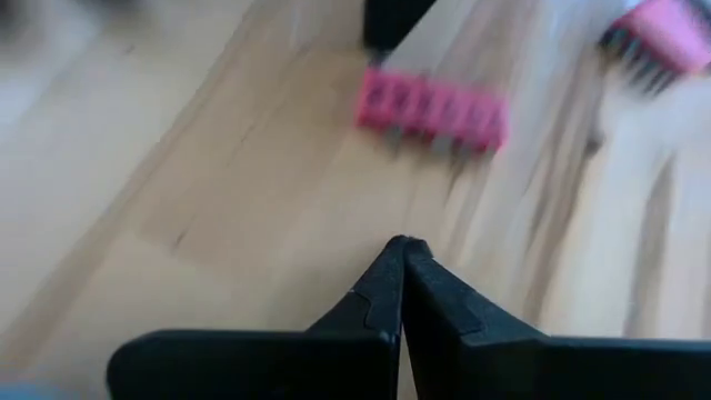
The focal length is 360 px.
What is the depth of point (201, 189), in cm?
10.1
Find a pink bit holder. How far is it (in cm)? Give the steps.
Pixel: (411, 106)
Endpoints: (360, 98), (507, 131)
Span in pixels = √((507 − 360)² + (131 − 98)²) = 151 px
Actual span ≈ 4.8 cm
Depth = focal length × actual span / span in pixels = 360 × 4.8 / 151 = 11.4 cm
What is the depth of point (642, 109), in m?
0.14
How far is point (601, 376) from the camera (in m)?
0.03
